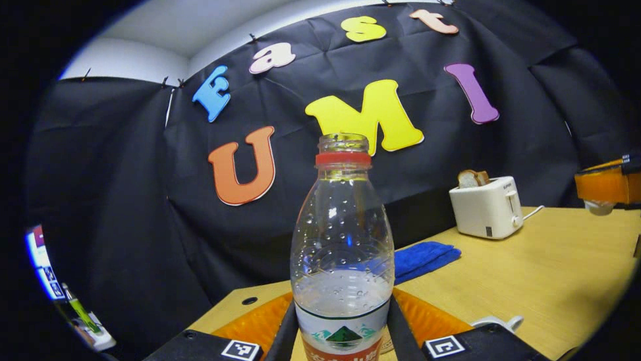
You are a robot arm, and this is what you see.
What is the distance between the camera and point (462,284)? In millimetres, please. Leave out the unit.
259
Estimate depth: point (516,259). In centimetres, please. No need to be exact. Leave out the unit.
24
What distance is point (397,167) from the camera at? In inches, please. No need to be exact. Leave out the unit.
24
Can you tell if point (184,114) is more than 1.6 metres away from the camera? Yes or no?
No.
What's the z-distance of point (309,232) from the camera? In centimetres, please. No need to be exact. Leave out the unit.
10
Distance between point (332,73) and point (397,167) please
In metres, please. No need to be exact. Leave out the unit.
0.47
